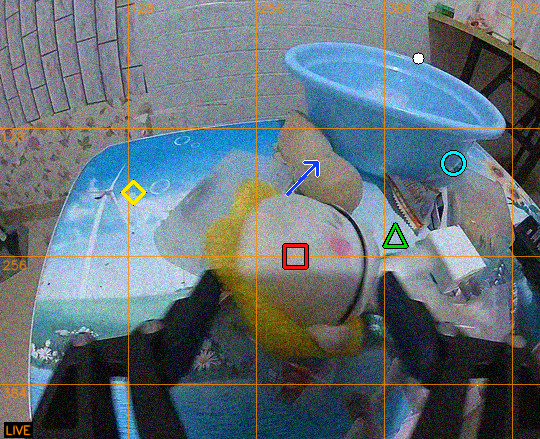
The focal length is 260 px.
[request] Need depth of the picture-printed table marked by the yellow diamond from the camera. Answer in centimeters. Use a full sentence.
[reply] The camera sees the picture-printed table marked by the yellow diamond at a depth of 23.2 centimetres.
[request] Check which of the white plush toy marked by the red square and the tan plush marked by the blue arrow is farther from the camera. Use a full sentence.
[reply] When the white plush toy marked by the red square and the tan plush marked by the blue arrow are compared by camera distance, the farther is the tan plush.
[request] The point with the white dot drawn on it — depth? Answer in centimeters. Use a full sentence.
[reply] The scene depth at the point with the white dot drawn on it is 66.6 centimetres.
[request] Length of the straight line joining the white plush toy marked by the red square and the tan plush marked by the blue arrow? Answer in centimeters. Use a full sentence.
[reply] The distance separating the white plush toy marked by the red square and the tan plush marked by the blue arrow is roughly 11.3 centimetres.
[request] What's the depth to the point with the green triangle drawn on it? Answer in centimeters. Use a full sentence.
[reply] The distance from the camera to the point with the green triangle drawn on it is 19.8 centimetres.
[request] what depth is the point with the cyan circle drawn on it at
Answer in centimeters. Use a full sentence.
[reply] Judging by eye, the point with the cyan circle drawn on it is 20.3 centimetres from the camera.
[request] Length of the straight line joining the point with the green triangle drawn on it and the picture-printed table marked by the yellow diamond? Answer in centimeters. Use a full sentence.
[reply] Going straight from the point with the green triangle drawn on it to the picture-printed table marked by the yellow diamond covers 24.3 centimetres.
